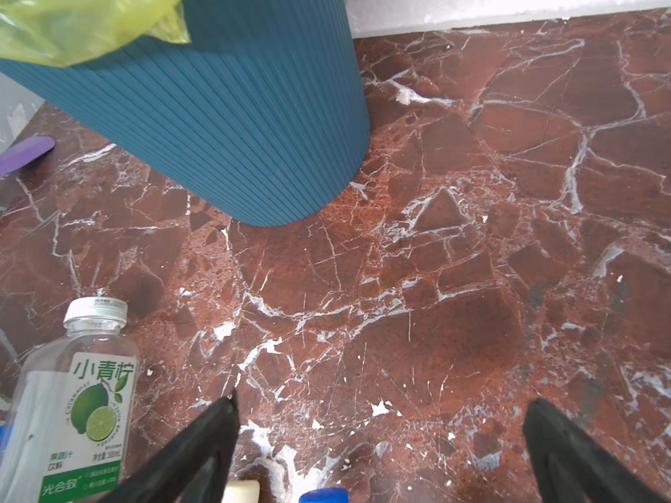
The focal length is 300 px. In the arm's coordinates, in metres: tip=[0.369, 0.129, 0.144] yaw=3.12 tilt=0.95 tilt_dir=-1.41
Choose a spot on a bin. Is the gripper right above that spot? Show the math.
Bin: pixel (223, 115)
Spot straight below the gripper: (420, 404)
Gap right in the image ~ -0.093 m
Gap up in the image ~ 0.147 m
Image right, in the arm's axes = (cos(yaw), sin(yaw)) = (cos(3.12), sin(3.12)) = (-1.000, 0.022)
Image up, in the arm's axes = (-sin(yaw), cos(yaw)) = (-0.022, -1.000)
Move = gap right * image right + gap up * image up = -0.093 * (-1.000, 0.022) + 0.147 * (-0.022, -1.000) = (0.090, -0.149) m
Goal = tip + move = (0.369, 0.129) + (0.090, -0.149) = (0.459, -0.020) m
Distance to move = sqrt(0.090**2 + (-0.149)**2) = 0.174 m
Lined up (within 0.02 m)? 0.174 >= 0.02, so no
